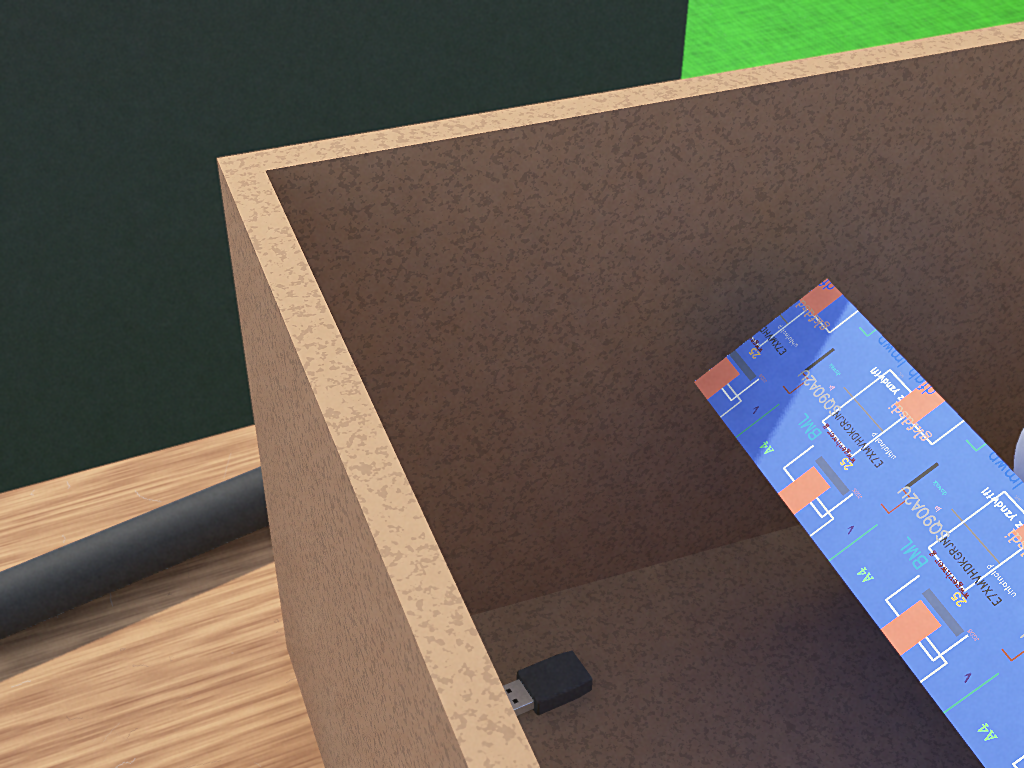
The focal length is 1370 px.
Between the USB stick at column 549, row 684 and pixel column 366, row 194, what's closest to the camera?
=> pixel column 366, row 194
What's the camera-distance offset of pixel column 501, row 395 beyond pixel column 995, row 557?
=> approximately 11.3 centimetres
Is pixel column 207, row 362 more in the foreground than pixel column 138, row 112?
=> no
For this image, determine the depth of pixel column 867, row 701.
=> approximately 52.2 centimetres
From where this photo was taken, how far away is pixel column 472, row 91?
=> approximately 101.8 centimetres
